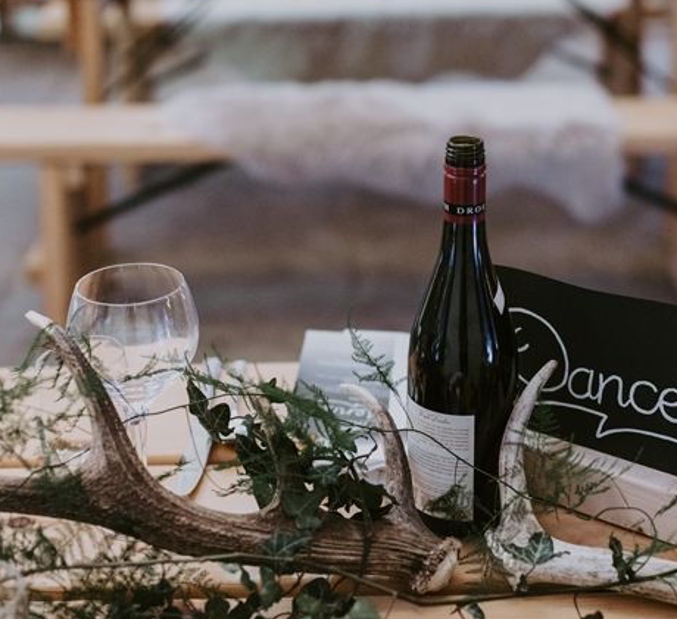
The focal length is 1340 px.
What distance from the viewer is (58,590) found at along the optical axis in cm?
104

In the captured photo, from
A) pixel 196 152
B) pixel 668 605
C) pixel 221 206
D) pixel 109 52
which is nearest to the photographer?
pixel 668 605

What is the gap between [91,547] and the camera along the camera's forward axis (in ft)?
3.51

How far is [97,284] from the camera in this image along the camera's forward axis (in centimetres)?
118

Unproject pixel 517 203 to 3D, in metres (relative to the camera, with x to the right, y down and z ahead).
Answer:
(0.55, -0.33, 4.21)

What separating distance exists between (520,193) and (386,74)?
59 cm

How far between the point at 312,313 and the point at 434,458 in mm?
2298

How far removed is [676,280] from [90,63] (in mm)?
1698

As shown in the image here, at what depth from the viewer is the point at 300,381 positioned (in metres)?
1.31

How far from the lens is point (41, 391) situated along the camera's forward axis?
1.28 metres

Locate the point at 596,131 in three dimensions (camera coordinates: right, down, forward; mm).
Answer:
(577, -399, 3038)

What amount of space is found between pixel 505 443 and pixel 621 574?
137 mm

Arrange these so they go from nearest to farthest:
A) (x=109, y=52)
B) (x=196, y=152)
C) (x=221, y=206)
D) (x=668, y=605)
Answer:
(x=668, y=605), (x=196, y=152), (x=221, y=206), (x=109, y=52)

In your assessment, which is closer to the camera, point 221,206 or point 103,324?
point 103,324

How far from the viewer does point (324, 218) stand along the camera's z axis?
411cm

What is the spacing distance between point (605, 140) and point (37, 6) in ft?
13.2

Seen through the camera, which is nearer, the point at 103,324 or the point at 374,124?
the point at 103,324

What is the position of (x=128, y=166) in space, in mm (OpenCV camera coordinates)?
(-681, -464, 4330)

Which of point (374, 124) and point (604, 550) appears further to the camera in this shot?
point (374, 124)

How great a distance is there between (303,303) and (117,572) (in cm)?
248

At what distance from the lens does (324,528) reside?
103cm

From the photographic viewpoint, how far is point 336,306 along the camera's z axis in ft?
11.3

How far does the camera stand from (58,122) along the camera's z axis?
317 centimetres
